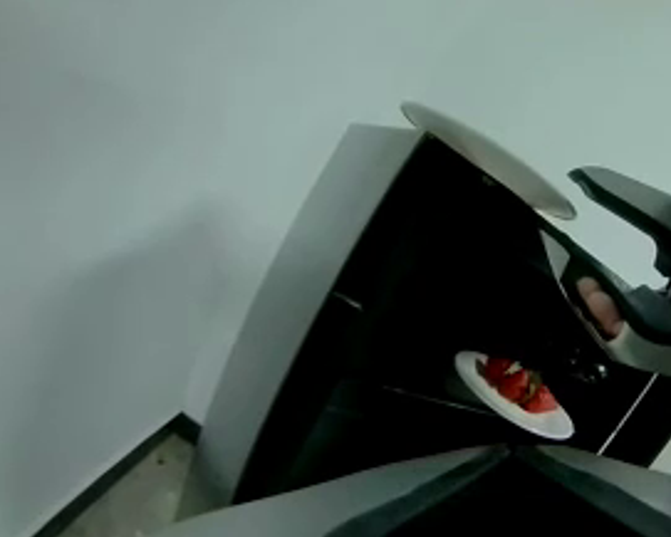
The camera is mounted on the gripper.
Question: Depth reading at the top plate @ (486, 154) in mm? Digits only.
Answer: 198

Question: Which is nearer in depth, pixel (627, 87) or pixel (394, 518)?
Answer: pixel (394, 518)

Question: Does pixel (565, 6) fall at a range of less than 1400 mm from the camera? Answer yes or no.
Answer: Yes.

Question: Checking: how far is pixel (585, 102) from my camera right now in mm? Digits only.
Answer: 757

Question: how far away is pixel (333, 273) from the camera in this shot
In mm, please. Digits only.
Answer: 243

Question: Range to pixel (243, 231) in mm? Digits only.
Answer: 875

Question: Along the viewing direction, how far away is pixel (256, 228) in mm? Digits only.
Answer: 874

